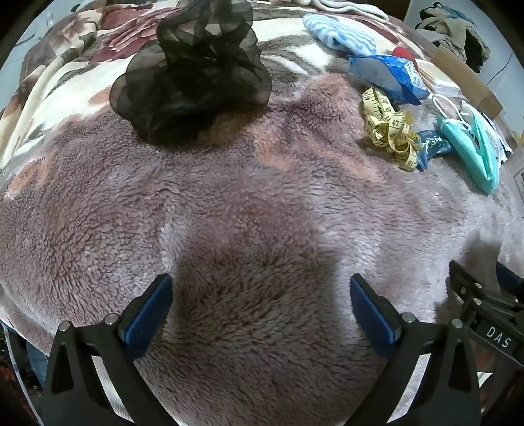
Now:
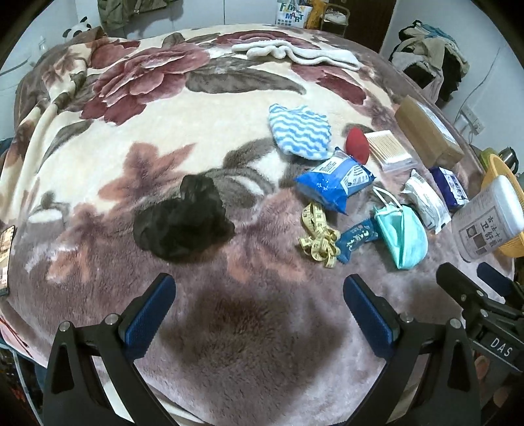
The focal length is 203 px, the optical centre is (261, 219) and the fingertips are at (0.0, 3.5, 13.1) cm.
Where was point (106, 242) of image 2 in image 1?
[81, 139]
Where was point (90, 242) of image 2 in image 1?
[61, 144]
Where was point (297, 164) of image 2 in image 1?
[344, 59]
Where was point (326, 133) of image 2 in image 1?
[371, 41]
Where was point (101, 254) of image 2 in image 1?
[69, 151]
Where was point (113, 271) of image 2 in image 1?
[74, 165]
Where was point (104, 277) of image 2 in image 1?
[61, 175]
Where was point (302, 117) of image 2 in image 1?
[342, 25]
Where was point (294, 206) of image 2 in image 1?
[349, 92]
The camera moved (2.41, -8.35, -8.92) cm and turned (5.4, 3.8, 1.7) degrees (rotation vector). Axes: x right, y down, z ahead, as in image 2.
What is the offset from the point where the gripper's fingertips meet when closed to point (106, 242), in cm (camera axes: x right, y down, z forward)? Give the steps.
Same point in image 1: (81, 139)
Lens distortion: too large to triangulate
Estimated depth ≈ 19.5 cm
Right of the camera ≈ -19.1 cm
Down from the camera ≈ 2.9 cm
Offset = (right, down, depth) − fingertips = (-19.1, 2.9, 19.5) − (0.0, 3.5, 13.1) = (-19.1, -0.6, 6.4) cm
Is that point where the fingertips would close? no
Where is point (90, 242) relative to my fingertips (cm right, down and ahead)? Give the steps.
Same point in image 1: (61, 144)
Lens distortion: too large to triangulate
Estimated depth ≈ 19.1 cm
Right of the camera ≈ -22.2 cm
Down from the camera ≈ 3.0 cm
Offset = (right, down, depth) − fingertips = (-22.2, 3.0, 19.1) − (0.0, 3.5, 13.1) = (-22.2, -0.5, 6.0) cm
Is that point where the fingertips would close? no
